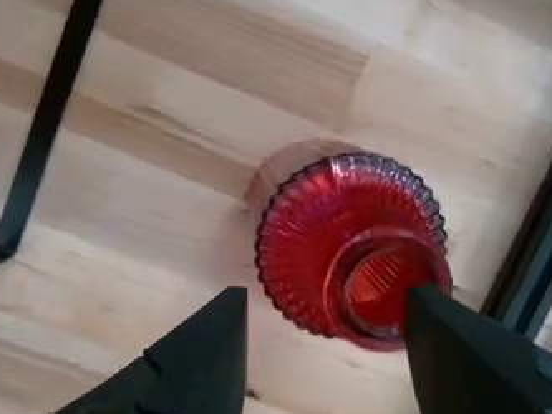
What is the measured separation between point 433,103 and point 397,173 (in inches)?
4.39

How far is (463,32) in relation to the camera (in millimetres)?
238

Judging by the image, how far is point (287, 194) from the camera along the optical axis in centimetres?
14.1

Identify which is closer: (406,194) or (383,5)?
(406,194)

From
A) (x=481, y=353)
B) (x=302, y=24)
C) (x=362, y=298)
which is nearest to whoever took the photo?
(x=481, y=353)

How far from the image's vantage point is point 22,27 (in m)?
0.224

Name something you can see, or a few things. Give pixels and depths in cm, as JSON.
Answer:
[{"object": "red vase", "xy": [353, 249], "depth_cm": 12.5}]

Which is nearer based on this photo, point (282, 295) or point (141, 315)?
point (282, 295)

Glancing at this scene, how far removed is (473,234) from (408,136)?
0.057 meters

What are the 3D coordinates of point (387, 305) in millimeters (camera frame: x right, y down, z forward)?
(26, 23, 123)

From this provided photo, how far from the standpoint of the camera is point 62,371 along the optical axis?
0.251 metres

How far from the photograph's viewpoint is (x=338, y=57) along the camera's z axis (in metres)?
0.236

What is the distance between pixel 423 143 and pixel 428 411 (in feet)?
0.567

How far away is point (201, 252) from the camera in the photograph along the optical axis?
247mm

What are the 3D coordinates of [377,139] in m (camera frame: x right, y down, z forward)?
(0.046, -0.030, 0.244)

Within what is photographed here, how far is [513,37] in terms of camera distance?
0.789ft

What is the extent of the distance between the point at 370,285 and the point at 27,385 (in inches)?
7.89

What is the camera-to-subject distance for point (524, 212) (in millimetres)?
255
